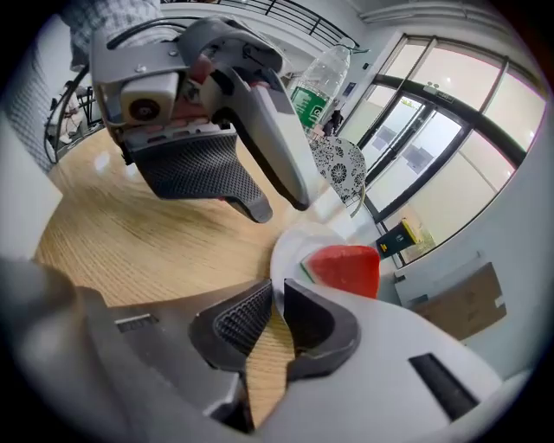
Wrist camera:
The distance between the camera and the surface at (171, 285) comes out to 0.07 m.
The surface at (392, 262) lies at a distance from the surface at (389, 268) of about 0.21 m.
In this image, the depth of the surface at (363, 132) is roughly 2.33 m.
From the lens, the surface at (359, 132) is about 2.44 m away.
The camera is separated from the surface at (389, 268) by 1.44 m.
Going straight from the surface at (379, 221) to the surface at (363, 132) covers 2.03 m.
